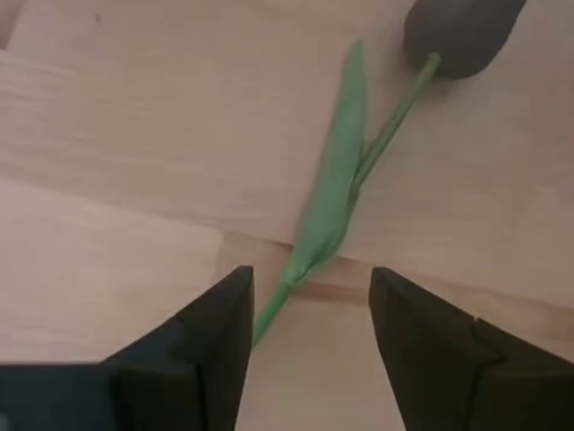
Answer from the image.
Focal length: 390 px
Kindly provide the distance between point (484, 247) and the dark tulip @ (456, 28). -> The real-world distance between point (484, 247) and the dark tulip @ (456, 28) is approximately 83 mm.
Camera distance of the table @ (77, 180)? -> The table @ (77, 180) appears at a camera distance of 140 mm.
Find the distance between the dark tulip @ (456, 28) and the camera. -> The distance from the camera to the dark tulip @ (456, 28) is 135 mm.
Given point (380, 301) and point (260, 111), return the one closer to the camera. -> Point (380, 301) and point (260, 111) differ in depth, and the closer of them is point (380, 301).
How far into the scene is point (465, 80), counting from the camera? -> The picture puts point (465, 80) at a depth of 164 mm.
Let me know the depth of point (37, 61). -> Along the camera's viewing axis, point (37, 61) is 143 mm out.
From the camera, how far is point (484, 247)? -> The distance between the lens and point (484, 247) is 156 mm.
